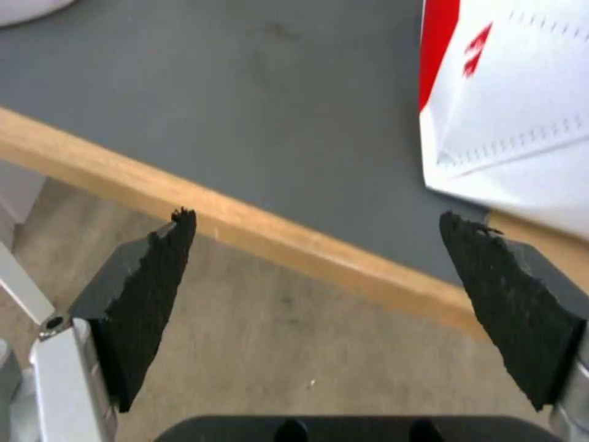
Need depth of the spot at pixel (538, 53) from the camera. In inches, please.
Close to 6.5 in.

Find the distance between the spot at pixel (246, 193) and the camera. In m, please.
Close to 0.238 m.

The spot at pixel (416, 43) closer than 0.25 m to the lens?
No

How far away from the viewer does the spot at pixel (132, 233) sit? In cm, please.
The spot at pixel (132, 233) sits about 112.8 cm away.

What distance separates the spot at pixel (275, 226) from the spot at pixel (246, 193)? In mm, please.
~33 mm

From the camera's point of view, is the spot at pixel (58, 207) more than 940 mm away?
Yes

